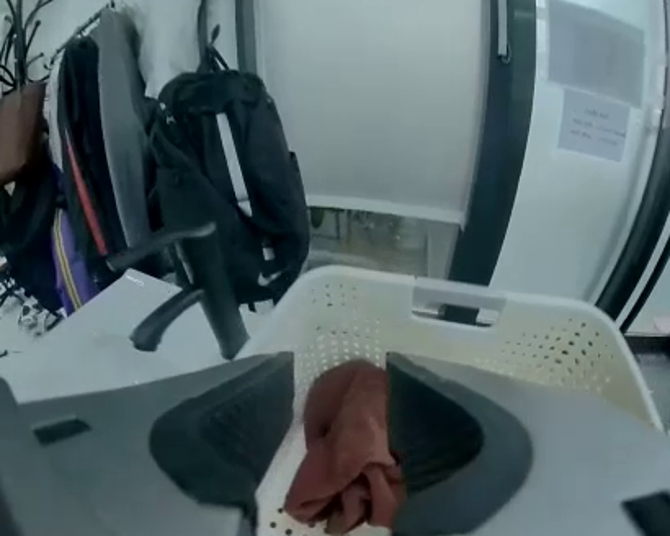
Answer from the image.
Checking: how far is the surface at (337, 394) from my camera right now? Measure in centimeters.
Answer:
Maybe 21.3cm.
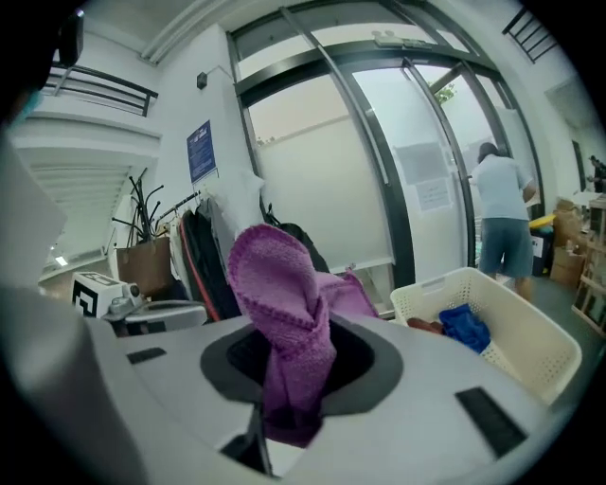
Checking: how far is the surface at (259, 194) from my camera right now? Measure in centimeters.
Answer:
Maybe 70.4cm.
